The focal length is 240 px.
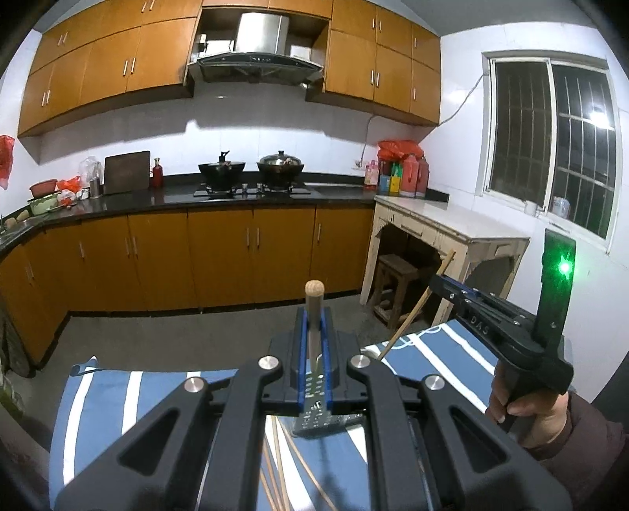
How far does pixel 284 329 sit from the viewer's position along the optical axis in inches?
57.98

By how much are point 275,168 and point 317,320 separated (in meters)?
1.511

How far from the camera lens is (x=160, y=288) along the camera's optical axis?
51.61 inches

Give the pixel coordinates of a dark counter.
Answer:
[252,201]

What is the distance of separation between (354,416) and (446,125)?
2223 millimetres

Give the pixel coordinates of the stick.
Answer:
[417,311]

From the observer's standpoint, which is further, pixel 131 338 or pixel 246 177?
pixel 246 177

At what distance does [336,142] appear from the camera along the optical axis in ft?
6.226

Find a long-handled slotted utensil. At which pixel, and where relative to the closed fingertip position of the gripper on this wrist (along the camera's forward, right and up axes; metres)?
[315,289], offset (-0.023, 0.001, 0.020)

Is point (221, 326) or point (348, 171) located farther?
point (348, 171)

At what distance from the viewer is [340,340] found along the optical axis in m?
0.096

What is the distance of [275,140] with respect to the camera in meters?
1.725

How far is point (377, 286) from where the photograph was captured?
1.584 metres

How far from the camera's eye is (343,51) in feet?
4.062

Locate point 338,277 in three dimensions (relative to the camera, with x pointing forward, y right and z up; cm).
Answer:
(174.9, 17.7, -15.5)

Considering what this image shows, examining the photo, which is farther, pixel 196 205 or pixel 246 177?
pixel 246 177

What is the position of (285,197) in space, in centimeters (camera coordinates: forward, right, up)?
(141.1, -16.7, 35.5)

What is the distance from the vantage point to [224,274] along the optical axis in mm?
1435

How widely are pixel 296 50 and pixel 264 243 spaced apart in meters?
1.614

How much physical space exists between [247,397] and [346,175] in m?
2.144
